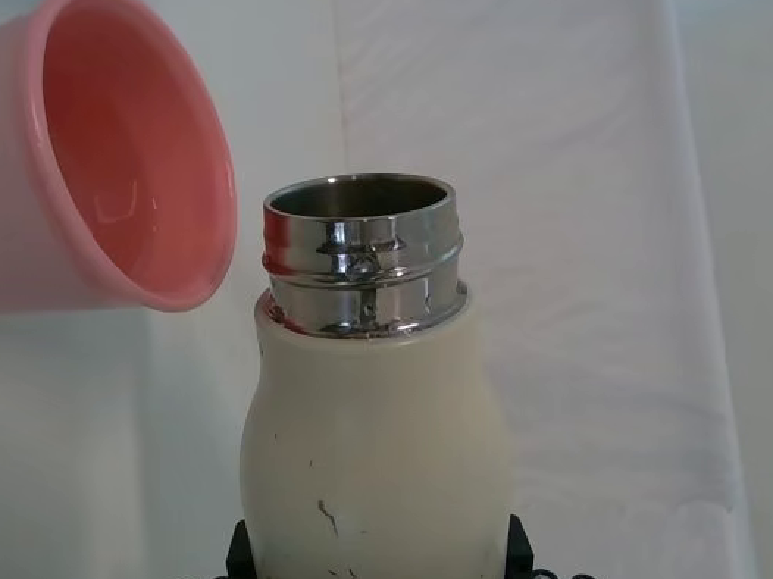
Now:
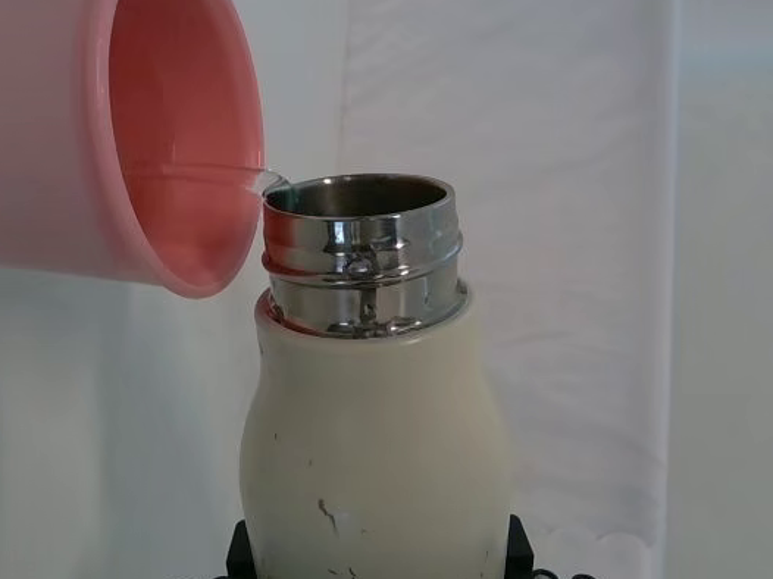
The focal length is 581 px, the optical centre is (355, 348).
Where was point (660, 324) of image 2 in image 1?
[701, 278]
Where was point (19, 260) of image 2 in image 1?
[14, 302]
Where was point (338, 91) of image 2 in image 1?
[338, 106]
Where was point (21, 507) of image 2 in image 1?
[71, 539]
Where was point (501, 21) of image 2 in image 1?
[487, 6]
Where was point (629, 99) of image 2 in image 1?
[630, 56]
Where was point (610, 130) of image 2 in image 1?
[615, 91]
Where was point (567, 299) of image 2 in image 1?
[599, 269]
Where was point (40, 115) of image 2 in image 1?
out of view
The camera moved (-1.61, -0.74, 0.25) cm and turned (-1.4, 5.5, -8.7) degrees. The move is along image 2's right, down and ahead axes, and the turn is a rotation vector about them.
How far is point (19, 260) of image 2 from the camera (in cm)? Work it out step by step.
Same point in image 1: (14, 302)
Lens distortion: small
With the camera's turn undone = (14, 302) rotated by (1.4, -5.5, 8.7) degrees = (-54, 225)
Disparity in x = -54 − 19 = -73 px
Pixels from centre = -54 − 355 = -409 px
Depth = (focal length × move right − pixels from centre × move ahead) / disparity = (581 × (-1.61) − (-409) × 0.25) / (-73) = (-935.41 − (-102.25)) / (-73) = -833.16 / (-73) = 11.4 cm
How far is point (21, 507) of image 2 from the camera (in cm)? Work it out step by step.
Same point in image 1: (71, 539)
Lens distortion: small
With the camera's turn undone = (71, 539) rotated by (1.4, -5.5, 8.7) degrees = (-26, 482)
Disparity in x = -26 − 21 = -47 px
Pixels from centre = -26 − 355 = -381 px
Depth = (focal length × move right − pixels from centre × move ahead) / disparity = (581 × (-1.61) − (-381) × 0.25) / (-47) = (-935.41 − (-95.25)) / (-47) = -840.16 / (-47) = 17.9 cm
